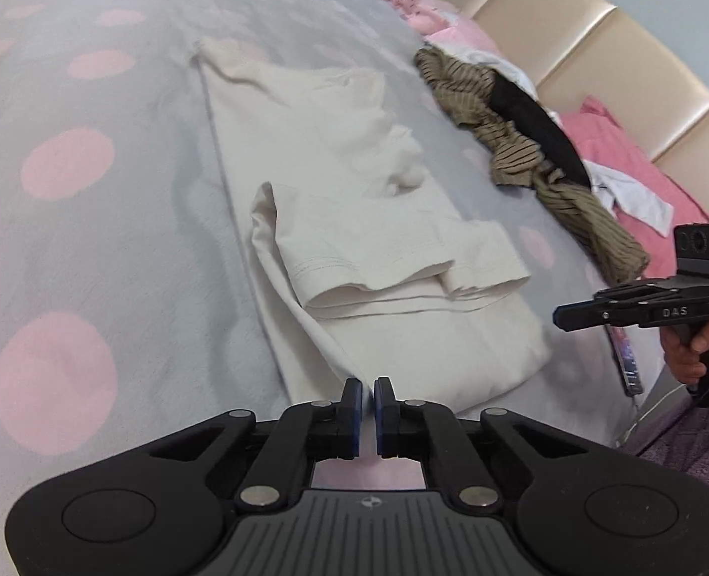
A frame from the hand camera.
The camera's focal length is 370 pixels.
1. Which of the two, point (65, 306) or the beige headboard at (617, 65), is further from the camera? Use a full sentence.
Measured from the camera, the farther of point (65, 306) and the beige headboard at (617, 65) is the beige headboard at (617, 65).
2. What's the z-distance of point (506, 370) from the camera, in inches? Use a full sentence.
Along the camera's viewing axis, point (506, 370) is 10.3 inches out.
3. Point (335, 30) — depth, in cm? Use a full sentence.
The camera sees point (335, 30) at a depth of 59.2 centimeters.
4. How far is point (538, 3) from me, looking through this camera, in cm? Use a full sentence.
From the viewpoint of this photo, point (538, 3) is 97.4 centimeters away.
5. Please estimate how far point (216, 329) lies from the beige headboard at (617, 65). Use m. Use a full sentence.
The real-world distance between point (216, 329) and the beige headboard at (617, 65) is approximately 1.335 meters.
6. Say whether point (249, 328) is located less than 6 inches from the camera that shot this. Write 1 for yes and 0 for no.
0
